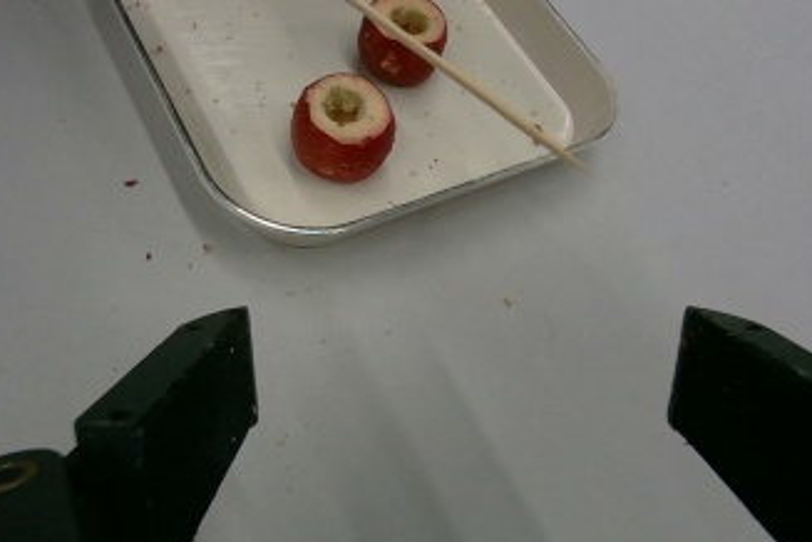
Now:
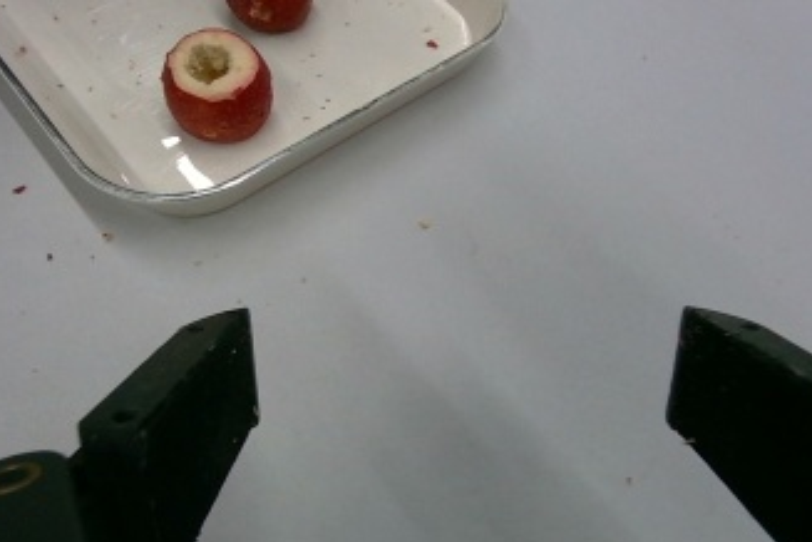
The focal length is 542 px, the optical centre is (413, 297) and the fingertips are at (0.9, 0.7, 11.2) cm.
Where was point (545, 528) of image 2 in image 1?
out of view
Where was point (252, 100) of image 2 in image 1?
[375, 150]
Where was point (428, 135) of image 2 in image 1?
[521, 215]
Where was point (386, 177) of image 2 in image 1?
[477, 248]
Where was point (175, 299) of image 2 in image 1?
[261, 325]
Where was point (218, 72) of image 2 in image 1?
[346, 114]
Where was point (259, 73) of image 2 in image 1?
[389, 126]
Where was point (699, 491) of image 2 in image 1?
out of view
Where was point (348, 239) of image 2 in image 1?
[435, 301]
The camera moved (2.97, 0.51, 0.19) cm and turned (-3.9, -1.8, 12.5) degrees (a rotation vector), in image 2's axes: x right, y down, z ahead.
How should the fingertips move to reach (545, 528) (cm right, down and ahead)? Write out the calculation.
Match in image 1: out of view, so can't triangulate
Depth by eye ≈ 13.4 cm
Right of the camera = (x - centre x) * depth / focal length = (545 - 413) * 13.4 / 542 = 3.3 cm
Down from the camera = (y - centre y) * depth / focal length = (528 - 297) * 13.4 / 542 = 5.7 cm
Offset = (right, down, depth) - fingertips = (3.3, 5.7, 13.4) - (0.9, 0.7, 11.2) = (2.4, 5.0, 2.2) cm
Would the fingertips close on that exact spot? no
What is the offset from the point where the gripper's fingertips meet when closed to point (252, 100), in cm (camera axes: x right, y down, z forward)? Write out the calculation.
Match in image 1: (375, 150)
Lens distortion: small
Without the rotation = (375, 150) rotated by (3.9, 1.8, -12.5) degrees = (356, 120)
Shift in x = 356 - 252 = 104 px
Pixels from centre = 356 - 413 = -57 px
Depth = (focal length * move right - pixels from centre * move ahead) / shift = (542 * 2.97 - (-57) * 0.19) / 104 = (1609.74 - (-10.83)) / 104 = 1620.57 / 104 = 15.6 cm
Right of the camera = (x - centre x) * depth / focal length = (252 - 413) * 15.6 / 542 = -4.6 cm
Down from the camera = (y - centre y) * depth / focal length = (100 - 297) * 15.6 / 542 = -5.7 cm
Offset = (right, down, depth) - fingertips = (-4.6, -5.7, 15.6) - (0.9, 0.7, 11.2) = (-5.5, -6.4, 4.4) cm
Would the fingertips close on that exact spot? no
